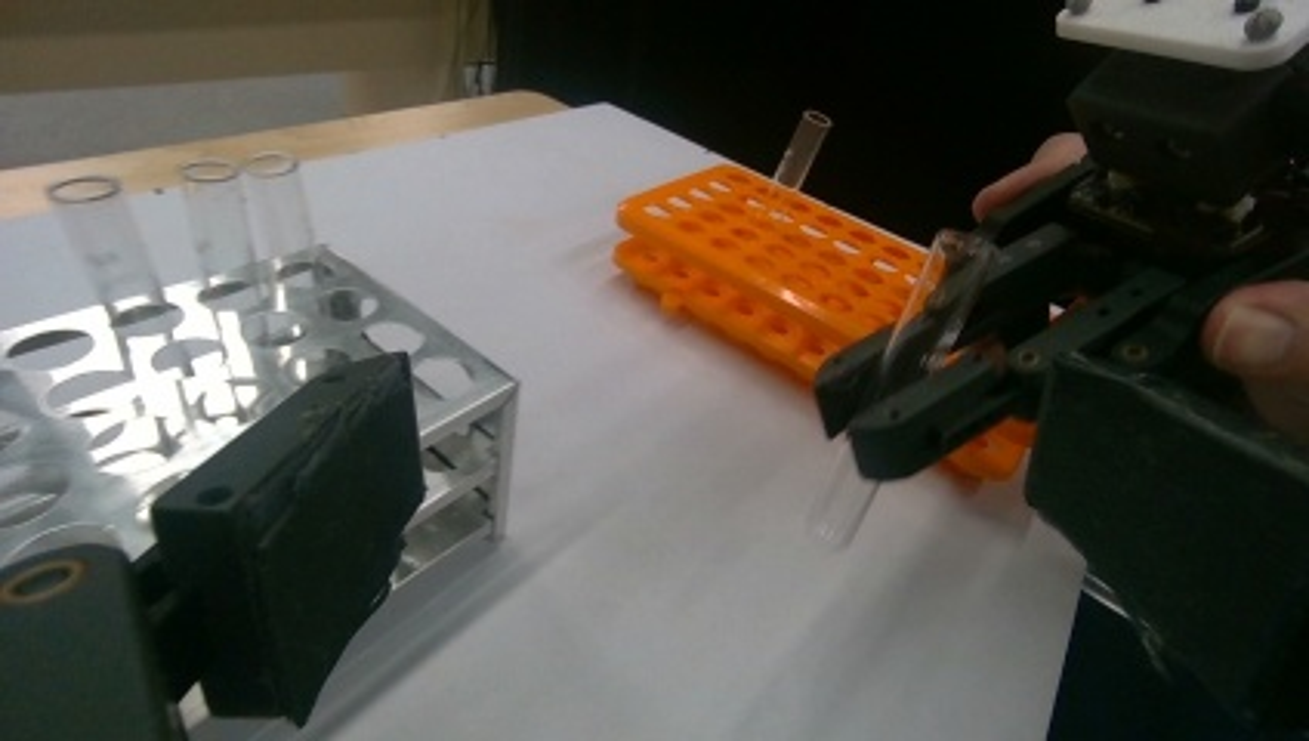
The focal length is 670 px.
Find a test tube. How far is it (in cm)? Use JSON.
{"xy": [94, 214], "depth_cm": 17.0}
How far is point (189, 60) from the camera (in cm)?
134.6
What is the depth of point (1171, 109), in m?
0.152
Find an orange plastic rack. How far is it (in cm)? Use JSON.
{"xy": [757, 263], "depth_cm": 35.5}
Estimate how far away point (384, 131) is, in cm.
55.4
